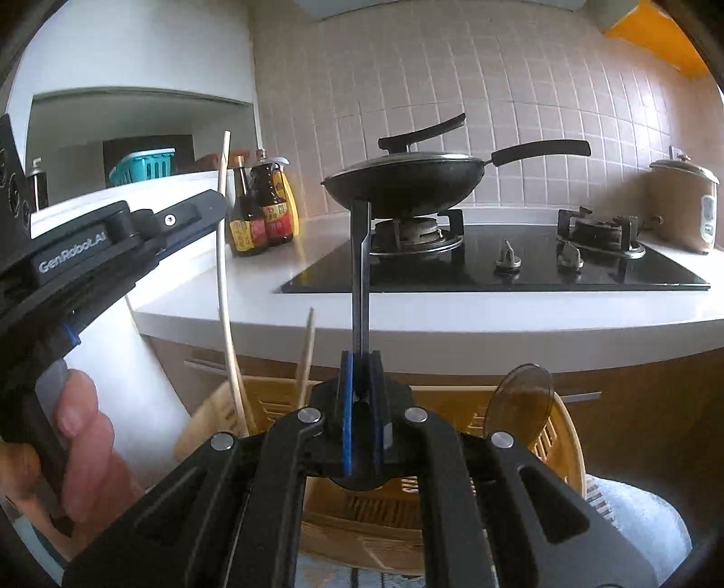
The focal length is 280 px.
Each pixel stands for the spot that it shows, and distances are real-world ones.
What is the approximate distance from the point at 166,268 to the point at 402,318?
0.543 m

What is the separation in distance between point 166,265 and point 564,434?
2.269 feet

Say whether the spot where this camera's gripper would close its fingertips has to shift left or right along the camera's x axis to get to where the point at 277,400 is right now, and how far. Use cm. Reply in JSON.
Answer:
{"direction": "left", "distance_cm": 5.1}

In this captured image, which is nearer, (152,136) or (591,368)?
(591,368)

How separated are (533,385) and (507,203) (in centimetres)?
74.0

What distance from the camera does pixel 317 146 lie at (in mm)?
778

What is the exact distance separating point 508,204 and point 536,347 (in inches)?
24.32

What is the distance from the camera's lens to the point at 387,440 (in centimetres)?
7.4

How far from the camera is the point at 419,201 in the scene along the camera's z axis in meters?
0.421

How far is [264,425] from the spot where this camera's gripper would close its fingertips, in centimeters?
8.4

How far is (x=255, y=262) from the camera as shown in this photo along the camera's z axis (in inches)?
23.94

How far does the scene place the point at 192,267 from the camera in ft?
1.919

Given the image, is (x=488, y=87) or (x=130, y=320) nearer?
(x=130, y=320)

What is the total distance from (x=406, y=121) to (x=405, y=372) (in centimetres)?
70.6

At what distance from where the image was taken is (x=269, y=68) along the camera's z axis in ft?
2.265

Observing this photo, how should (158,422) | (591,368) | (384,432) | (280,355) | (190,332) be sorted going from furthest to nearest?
(158,422) → (190,332) → (280,355) → (591,368) → (384,432)

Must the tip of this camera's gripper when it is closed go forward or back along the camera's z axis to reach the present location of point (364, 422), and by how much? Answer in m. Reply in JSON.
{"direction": "back", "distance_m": 0.036}

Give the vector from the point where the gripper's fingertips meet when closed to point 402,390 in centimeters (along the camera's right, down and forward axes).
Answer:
(1.4, -0.1, -3.1)

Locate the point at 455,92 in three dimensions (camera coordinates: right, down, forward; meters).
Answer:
(0.266, -0.569, 0.597)

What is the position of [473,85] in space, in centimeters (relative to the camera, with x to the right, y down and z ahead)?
(31.5, -58.7, 57.2)

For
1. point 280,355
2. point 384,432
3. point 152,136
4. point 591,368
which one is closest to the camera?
point 384,432

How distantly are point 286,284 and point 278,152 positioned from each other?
0.638 metres

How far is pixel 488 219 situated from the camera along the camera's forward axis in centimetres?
68.9

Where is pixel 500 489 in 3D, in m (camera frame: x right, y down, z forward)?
(0.036, 0.050, 0.052)

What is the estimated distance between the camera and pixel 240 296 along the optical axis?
1.332 feet

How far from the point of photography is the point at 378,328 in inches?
10.39

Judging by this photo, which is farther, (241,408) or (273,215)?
(273,215)
